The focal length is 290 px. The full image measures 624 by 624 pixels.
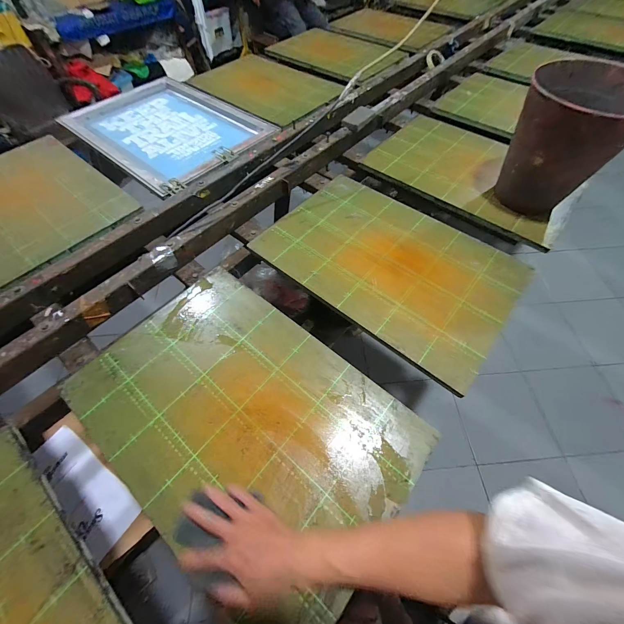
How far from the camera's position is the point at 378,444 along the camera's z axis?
1.646 feet

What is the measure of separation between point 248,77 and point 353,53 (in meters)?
0.589

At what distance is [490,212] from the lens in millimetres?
817

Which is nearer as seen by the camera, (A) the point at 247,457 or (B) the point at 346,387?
(A) the point at 247,457

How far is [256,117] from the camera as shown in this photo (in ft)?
3.495

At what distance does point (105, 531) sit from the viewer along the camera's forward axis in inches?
37.47

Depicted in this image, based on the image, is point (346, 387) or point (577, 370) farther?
point (577, 370)

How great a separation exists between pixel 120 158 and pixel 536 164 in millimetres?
1180

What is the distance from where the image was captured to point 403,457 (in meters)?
0.491

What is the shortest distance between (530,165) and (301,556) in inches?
35.64

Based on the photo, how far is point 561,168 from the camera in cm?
66.5

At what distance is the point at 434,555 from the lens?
31.8 centimetres

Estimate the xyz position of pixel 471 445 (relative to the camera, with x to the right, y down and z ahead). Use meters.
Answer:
(0.727, 0.606, 1.330)

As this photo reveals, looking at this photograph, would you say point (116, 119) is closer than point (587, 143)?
No

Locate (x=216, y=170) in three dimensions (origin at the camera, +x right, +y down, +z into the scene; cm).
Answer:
(-28.5, -42.3, 87.7)

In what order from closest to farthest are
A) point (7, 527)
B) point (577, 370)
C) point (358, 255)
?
point (7, 527)
point (358, 255)
point (577, 370)

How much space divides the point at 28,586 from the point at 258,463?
332 mm

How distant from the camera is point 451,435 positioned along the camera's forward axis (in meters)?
1.392

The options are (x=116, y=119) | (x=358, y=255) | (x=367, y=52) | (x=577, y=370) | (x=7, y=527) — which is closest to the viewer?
(x=7, y=527)

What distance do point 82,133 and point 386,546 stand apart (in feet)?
4.608

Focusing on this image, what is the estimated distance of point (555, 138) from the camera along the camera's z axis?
628 mm

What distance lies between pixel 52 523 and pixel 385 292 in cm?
70.4

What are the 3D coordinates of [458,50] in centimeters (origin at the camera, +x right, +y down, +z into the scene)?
(65.9, -117.9, 131.8)
